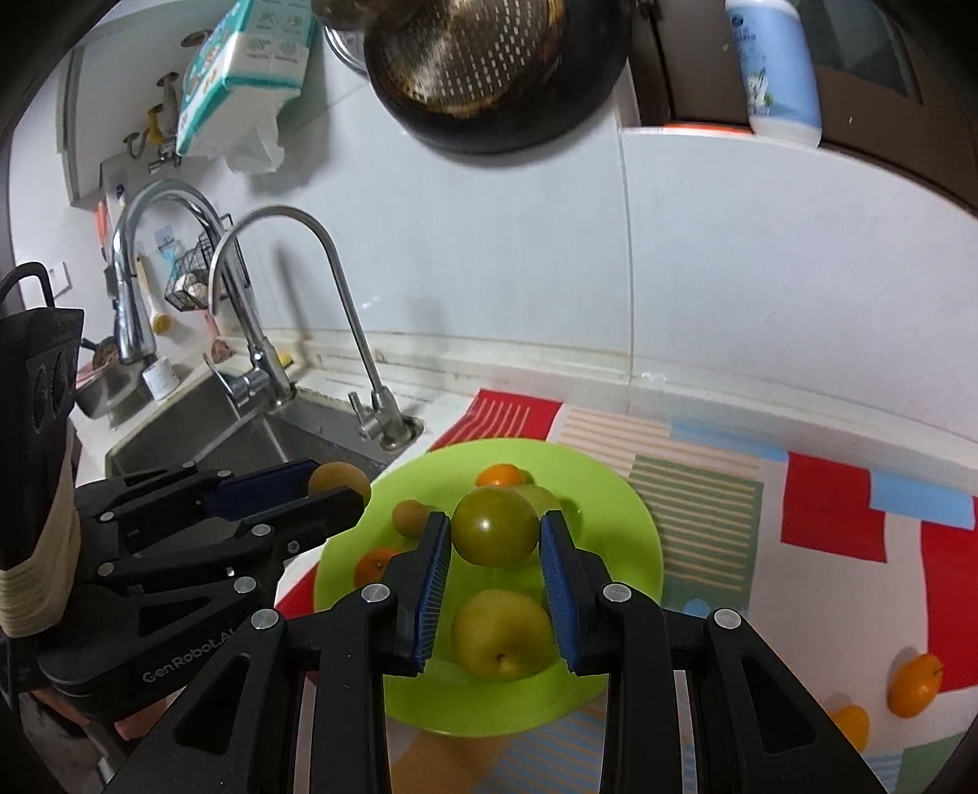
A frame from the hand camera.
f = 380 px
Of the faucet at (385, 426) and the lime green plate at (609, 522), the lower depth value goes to the lime green plate.
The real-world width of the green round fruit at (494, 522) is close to 1.1 inches.
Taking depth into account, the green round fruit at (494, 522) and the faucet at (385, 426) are 11.1 inches apart.
